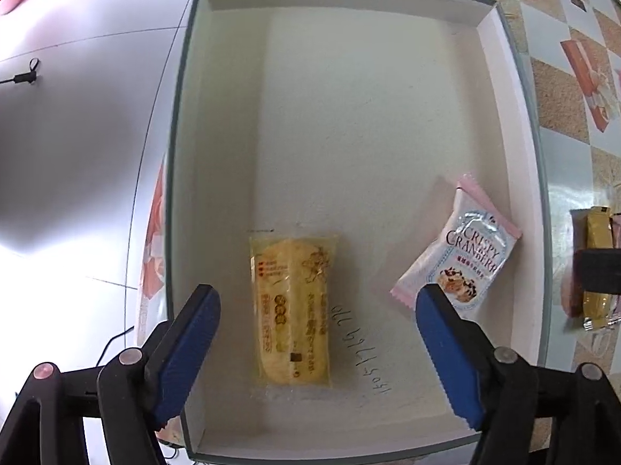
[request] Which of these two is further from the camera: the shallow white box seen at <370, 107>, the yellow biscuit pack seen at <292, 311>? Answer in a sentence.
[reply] As for the shallow white box seen at <370, 107> and the yellow biscuit pack seen at <292, 311>, the farther away is the shallow white box.
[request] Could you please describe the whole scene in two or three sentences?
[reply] A shallow, open white box holds two wrapped snack packets, one yellow and one pink and white, with some handwriting on the box's base. Two dark gripper fingers with blue pads reach in from the bottom of the view. Around the box are a pale tiled surface on the left and a checked, patterned surface on the right, where some gold-coloured packets lie.
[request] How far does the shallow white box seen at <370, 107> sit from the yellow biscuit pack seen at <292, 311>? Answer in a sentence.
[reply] Measured point to point, the yellow biscuit pack seen at <292, 311> and the shallow white box seen at <370, 107> are 12 cm apart.
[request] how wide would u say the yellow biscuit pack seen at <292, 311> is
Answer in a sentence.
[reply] The breadth of the yellow biscuit pack seen at <292, 311> is about 4 cm.
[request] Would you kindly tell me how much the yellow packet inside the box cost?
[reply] I can't tell from the photo.
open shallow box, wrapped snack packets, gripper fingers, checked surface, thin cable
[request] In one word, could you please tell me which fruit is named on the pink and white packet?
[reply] Cranberry
